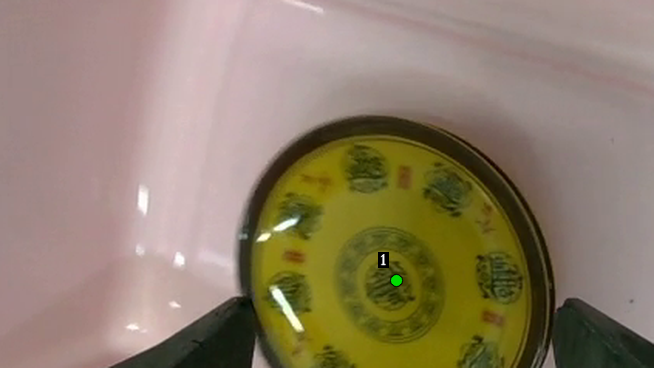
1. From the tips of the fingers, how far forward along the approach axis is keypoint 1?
roughly 7.9 cm
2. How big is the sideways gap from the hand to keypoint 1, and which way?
left 0.5 cm
